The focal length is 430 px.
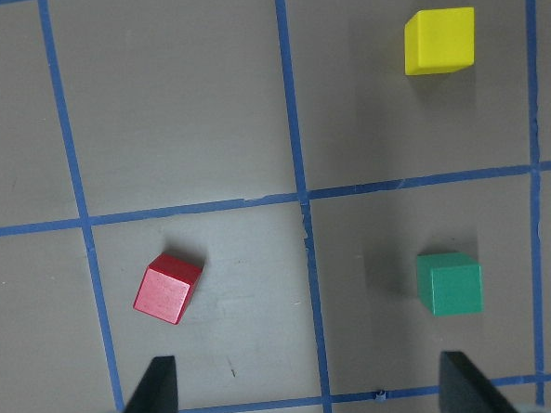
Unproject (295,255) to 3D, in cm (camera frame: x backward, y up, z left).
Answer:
(-46.8, -5.4, -2.1)

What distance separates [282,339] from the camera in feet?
1.585

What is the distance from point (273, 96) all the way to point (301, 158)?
0.070m

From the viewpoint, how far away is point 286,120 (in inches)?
17.57

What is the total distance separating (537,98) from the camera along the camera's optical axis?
1.437 ft

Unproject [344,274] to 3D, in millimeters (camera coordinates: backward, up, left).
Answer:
(-470, -74, -75)

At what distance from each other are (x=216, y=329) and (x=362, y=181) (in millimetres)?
230

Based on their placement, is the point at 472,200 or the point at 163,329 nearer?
the point at 472,200

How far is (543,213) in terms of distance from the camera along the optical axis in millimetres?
456

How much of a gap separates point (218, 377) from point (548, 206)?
404 millimetres

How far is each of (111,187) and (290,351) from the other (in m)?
0.267

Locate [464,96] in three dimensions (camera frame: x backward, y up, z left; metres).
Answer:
(-0.439, 0.112, -0.191)

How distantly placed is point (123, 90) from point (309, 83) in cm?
19.3

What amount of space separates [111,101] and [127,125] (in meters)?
0.029

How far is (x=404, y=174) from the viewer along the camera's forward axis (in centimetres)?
45.2

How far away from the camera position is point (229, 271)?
0.473 meters

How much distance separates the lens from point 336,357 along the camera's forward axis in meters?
0.485

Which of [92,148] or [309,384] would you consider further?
[309,384]

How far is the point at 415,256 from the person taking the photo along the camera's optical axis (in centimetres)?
46.5

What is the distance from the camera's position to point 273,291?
0.475m

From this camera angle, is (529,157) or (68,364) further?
(68,364)
